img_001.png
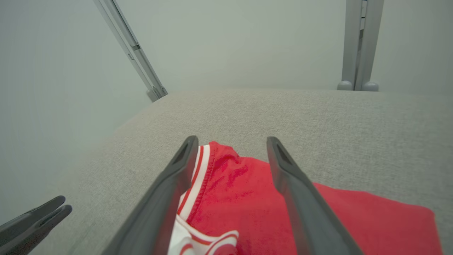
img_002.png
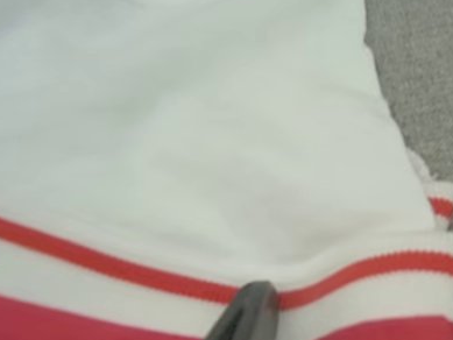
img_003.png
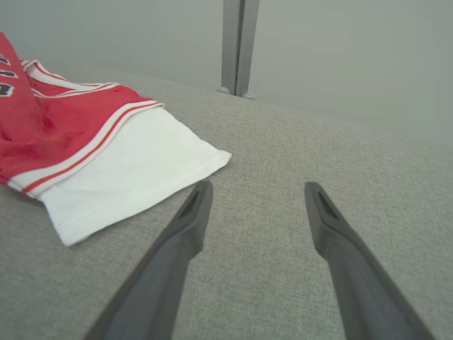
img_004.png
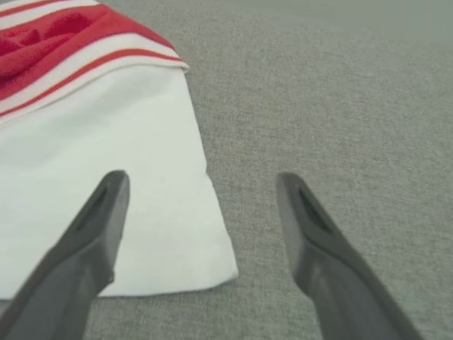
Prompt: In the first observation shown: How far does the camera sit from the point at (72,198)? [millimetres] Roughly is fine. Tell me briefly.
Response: Roughly 310 mm from the viewpoint.

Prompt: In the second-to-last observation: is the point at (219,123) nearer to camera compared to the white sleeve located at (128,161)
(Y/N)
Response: N

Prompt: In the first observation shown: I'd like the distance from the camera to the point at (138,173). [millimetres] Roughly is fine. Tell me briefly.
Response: Somewhere near 295 mm.

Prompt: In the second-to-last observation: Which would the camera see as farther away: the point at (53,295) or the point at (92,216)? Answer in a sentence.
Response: The point at (92,216) is farther.

